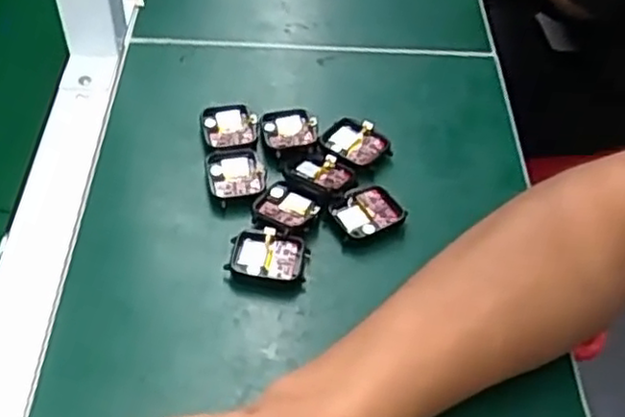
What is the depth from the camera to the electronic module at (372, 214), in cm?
45.3
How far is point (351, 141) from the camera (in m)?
0.484
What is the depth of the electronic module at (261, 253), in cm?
42.8
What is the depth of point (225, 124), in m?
0.494
